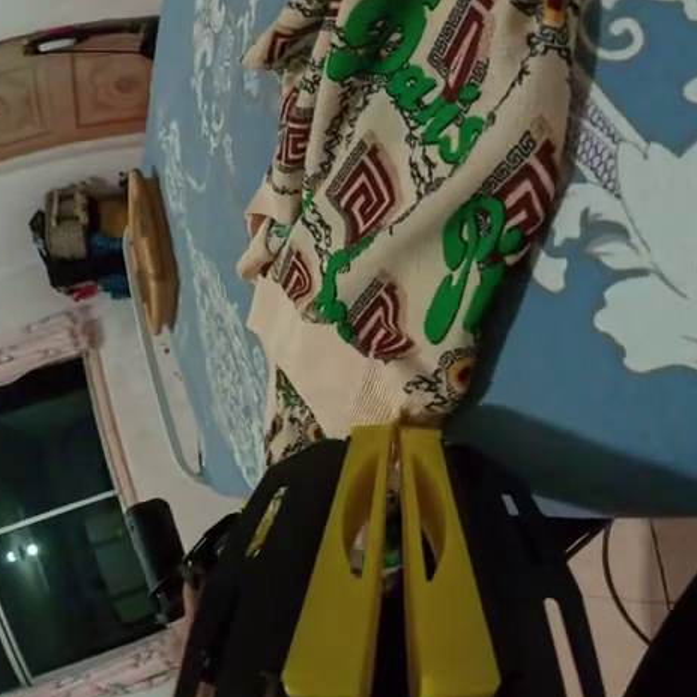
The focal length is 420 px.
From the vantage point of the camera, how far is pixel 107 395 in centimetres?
358.3

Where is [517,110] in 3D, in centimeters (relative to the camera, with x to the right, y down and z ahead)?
(5.7, -8.8, 13.5)

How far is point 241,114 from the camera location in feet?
1.527

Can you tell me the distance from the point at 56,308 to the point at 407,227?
14.452 ft

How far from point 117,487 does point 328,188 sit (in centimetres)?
409.7

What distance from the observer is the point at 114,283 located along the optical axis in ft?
11.738

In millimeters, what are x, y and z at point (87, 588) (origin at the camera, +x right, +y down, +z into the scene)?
(-2531, 2063, 3128)

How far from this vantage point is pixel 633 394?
4.86 inches

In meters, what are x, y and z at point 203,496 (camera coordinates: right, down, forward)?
(-1.312, 1.248, 3.479)

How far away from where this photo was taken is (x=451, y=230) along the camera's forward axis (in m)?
0.176

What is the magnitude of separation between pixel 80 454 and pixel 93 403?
49.5 centimetres

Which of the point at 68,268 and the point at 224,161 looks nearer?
the point at 224,161

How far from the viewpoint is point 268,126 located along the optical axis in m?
0.398

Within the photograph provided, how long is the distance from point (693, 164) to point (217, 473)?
133.2 centimetres

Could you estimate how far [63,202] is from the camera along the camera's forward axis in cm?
300.2

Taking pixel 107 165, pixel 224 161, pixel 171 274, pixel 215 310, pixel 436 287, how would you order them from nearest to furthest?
pixel 436 287
pixel 224 161
pixel 215 310
pixel 171 274
pixel 107 165

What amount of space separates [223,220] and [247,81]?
22.4cm

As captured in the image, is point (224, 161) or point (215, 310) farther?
point (215, 310)

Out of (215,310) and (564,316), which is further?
(215,310)

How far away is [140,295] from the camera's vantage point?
146.2 centimetres

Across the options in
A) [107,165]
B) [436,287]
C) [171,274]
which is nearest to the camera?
[436,287]

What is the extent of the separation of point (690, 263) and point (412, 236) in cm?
11.5

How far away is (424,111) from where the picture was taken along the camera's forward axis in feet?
0.611
